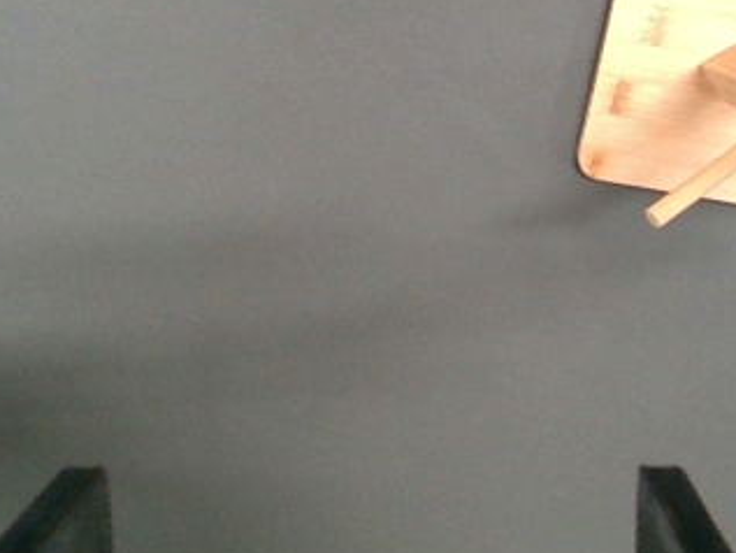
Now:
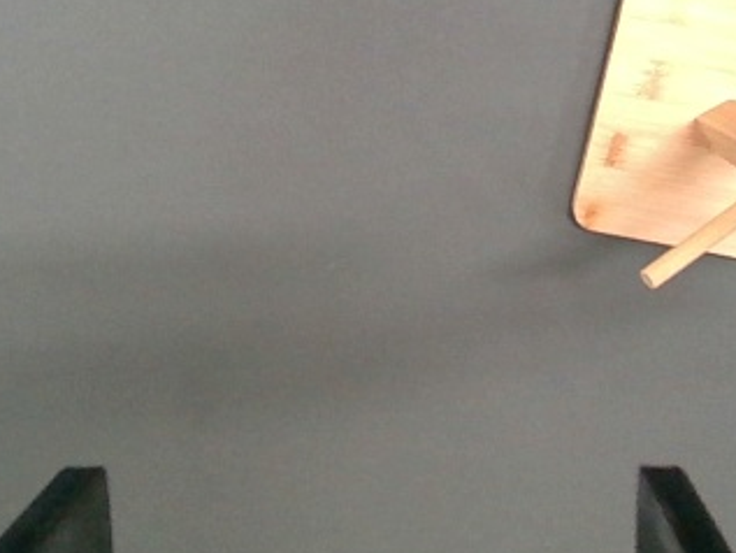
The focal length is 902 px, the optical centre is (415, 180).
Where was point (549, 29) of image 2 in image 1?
out of view
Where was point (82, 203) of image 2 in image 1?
[88, 161]
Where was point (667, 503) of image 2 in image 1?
on the gripper
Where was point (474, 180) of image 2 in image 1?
[479, 130]
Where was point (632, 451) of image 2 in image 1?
[642, 402]
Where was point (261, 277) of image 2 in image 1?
[268, 232]
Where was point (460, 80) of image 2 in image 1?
[463, 30]
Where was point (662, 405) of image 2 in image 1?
[670, 354]
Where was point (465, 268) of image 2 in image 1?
[471, 219]
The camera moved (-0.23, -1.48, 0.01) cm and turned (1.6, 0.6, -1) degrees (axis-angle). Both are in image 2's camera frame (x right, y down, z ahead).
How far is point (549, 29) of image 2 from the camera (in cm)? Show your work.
In image 1: out of view, so can't triangulate
Depth by eye: about 54.3 cm
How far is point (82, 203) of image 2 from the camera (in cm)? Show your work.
In image 1: (88, 161)
Lens distortion: small
Corrected for the turn = (88, 161) rotated by (-1.6, -0.6, 1) degrees = (78, 180)
Disparity in y = 180 - 203 = -23 px
Pixels from centre = 180 - 180 = 0 px
Depth = (focal length * move down - pixels from centre * move ahead) / disparity = (902 * (-1.48) - 0 * 0.01) / (-23) = (-1334.96 - 0) / (-23) = -1334.96 / (-23) = 58.0 cm
